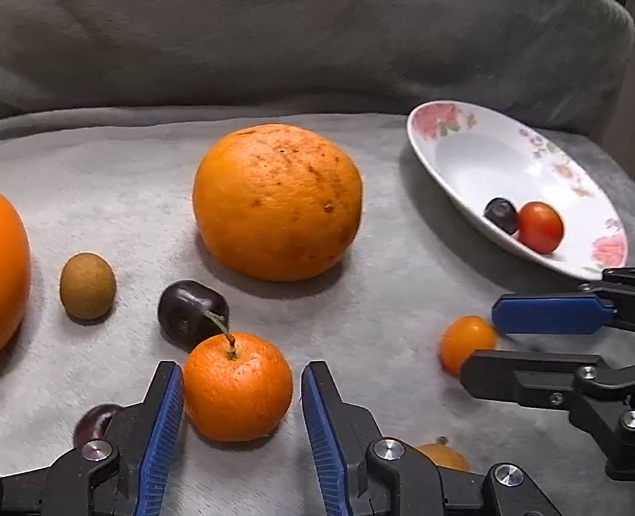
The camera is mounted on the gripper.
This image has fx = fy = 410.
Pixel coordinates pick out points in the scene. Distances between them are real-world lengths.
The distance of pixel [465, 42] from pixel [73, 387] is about 36 centimeters.
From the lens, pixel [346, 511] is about 7 centimeters away.
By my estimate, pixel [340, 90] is 30 centimeters from the camera.
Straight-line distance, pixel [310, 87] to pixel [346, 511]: 28 centimeters.
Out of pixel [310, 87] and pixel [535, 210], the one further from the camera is pixel [310, 87].
